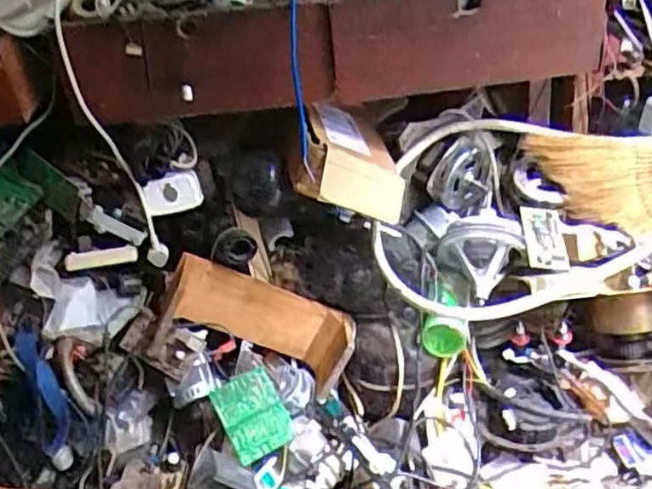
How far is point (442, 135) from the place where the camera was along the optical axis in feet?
3.784

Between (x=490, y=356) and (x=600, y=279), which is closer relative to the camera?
(x=600, y=279)

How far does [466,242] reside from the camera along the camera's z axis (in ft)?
3.544

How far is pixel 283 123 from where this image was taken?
99.0 cm

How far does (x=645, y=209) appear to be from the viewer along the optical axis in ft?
3.630

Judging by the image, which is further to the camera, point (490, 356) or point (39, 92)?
point (490, 356)

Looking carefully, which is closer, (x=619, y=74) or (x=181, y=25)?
(x=181, y=25)

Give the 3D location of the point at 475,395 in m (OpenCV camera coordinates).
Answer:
(0.246, 0.250, 1.130)

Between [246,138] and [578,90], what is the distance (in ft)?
1.785

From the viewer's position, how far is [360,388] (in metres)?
1.130

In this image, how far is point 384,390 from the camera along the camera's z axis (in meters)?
1.102

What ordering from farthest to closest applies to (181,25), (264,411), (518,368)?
(518,368)
(264,411)
(181,25)

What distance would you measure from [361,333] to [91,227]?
0.462 metres

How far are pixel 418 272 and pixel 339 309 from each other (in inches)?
6.42

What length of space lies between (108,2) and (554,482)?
3.196 feet

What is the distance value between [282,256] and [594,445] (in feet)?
1.911

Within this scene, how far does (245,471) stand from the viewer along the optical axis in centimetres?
97.6

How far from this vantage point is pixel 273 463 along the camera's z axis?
1.032 metres

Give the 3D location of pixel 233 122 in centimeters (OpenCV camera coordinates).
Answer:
(-14.5, -19.1, 105.9)

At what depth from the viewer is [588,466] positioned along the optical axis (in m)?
1.068

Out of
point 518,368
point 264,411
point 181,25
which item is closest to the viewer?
point 181,25

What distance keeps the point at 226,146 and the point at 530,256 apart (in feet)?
1.685

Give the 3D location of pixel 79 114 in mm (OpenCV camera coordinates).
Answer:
(-359, -189, 986)
